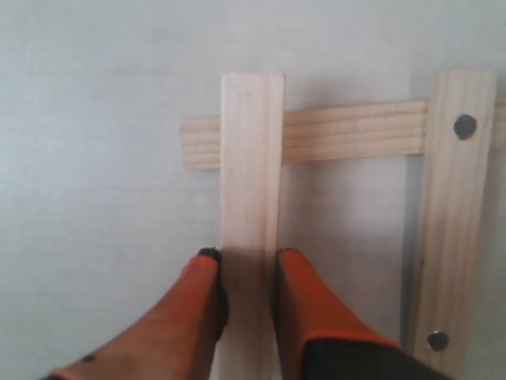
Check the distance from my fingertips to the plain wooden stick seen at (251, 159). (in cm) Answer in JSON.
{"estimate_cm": 4}
